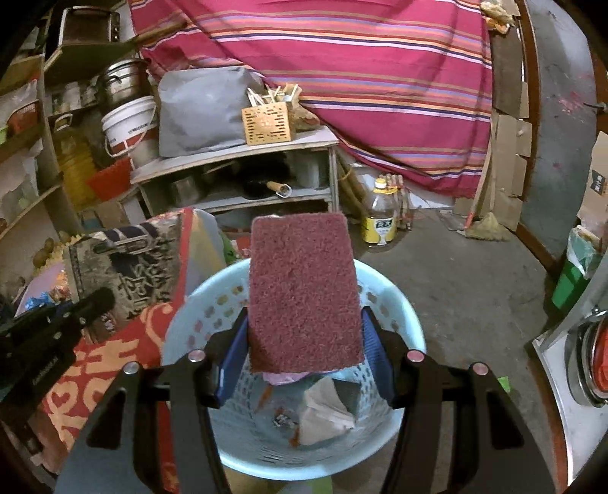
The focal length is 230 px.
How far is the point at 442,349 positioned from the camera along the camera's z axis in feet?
2.084

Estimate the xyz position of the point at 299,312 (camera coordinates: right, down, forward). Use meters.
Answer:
(-0.003, 0.030, 0.107)

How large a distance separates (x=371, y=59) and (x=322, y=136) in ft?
1.656

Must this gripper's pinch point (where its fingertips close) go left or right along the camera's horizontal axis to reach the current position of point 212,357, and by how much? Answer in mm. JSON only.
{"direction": "left", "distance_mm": 35}

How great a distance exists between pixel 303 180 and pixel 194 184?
438 millimetres

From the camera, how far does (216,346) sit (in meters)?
0.082

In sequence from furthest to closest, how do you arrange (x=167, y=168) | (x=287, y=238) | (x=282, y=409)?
(x=167, y=168) > (x=282, y=409) > (x=287, y=238)

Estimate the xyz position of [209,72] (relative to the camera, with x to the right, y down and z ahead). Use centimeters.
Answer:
(-33.1, -61.1, 58.5)

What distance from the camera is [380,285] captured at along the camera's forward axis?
242 mm

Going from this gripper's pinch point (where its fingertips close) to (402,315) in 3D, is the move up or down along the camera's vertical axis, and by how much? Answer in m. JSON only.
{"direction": "down", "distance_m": 0.027}

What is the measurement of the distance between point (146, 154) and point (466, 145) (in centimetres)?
161.0

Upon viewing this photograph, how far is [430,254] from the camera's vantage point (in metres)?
1.008

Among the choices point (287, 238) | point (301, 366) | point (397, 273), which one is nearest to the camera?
point (301, 366)

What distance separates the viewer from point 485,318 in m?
0.679

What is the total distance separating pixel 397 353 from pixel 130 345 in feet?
0.948

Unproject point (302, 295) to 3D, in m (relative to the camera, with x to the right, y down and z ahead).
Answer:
(-0.001, 0.022, 0.110)

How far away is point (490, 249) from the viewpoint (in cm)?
97.1

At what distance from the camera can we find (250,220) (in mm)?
1046

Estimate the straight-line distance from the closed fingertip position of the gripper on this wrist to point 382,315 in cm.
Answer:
14.8

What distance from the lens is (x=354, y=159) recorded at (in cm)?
108.4

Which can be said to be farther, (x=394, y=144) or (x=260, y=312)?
(x=394, y=144)

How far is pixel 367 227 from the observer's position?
1.012 m

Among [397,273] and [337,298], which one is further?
[397,273]

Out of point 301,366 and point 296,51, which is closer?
point 301,366

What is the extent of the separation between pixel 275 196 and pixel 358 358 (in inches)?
29.47

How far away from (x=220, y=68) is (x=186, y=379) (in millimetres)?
878

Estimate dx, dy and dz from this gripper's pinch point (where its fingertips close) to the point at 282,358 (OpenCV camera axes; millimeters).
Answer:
(-12, 14, -28)
